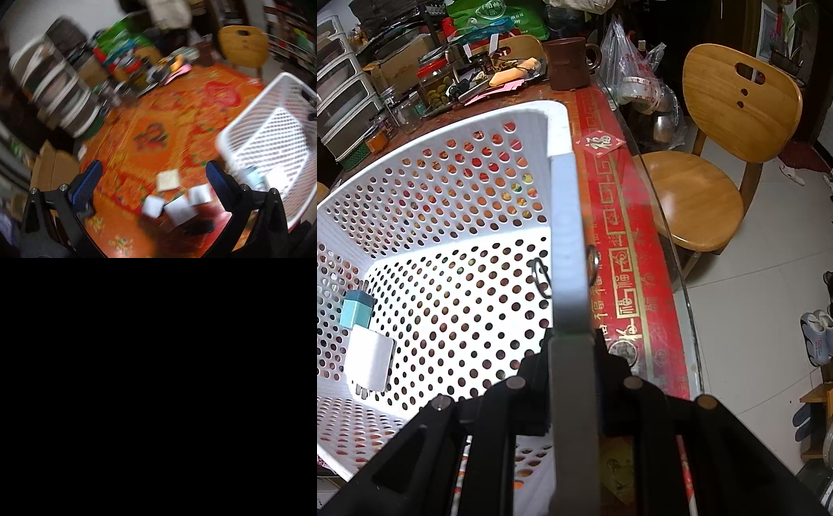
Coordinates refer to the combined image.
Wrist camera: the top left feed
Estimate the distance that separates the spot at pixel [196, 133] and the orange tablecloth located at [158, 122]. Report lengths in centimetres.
around 14.8 centimetres

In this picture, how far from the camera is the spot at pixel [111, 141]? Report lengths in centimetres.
around 49.3 centimetres

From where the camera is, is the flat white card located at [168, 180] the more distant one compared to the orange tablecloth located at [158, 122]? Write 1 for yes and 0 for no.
0

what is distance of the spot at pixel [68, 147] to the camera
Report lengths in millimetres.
around 966 millimetres

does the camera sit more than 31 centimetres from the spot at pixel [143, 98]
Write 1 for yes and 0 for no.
1

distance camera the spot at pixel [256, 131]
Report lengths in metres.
around 0.244 metres

